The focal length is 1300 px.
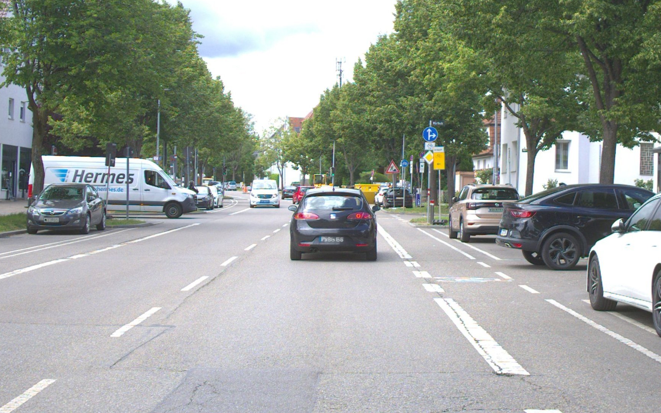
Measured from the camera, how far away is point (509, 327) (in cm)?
1401

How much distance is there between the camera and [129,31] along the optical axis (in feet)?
142

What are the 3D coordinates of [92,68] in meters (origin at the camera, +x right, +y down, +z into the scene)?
(-7.68, -4.44, 42.15)

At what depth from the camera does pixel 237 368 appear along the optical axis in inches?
420

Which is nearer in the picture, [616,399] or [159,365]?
[616,399]

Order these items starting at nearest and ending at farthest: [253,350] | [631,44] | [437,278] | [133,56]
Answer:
[253,350]
[437,278]
[631,44]
[133,56]

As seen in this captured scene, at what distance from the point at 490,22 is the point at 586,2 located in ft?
8.45

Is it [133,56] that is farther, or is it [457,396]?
[133,56]

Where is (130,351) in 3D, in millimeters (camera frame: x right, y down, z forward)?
(-1811, 1302, 11803)

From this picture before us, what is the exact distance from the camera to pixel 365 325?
46.3ft

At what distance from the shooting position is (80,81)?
45.9 meters

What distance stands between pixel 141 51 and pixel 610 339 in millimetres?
32022

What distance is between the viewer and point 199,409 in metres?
8.87

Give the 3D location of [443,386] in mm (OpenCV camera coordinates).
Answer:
(850, 1344, 9785)

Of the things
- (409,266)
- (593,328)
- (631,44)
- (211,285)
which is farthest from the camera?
(631,44)

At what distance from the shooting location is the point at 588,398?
9296mm

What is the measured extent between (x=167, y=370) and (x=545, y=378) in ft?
9.96

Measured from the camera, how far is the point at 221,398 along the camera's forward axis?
9.17 metres

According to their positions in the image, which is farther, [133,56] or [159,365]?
[133,56]

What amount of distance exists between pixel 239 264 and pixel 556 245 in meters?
5.85

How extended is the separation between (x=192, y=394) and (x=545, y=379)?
2749 mm

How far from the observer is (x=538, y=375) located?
34.3 feet

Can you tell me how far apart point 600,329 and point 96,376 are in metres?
5.97
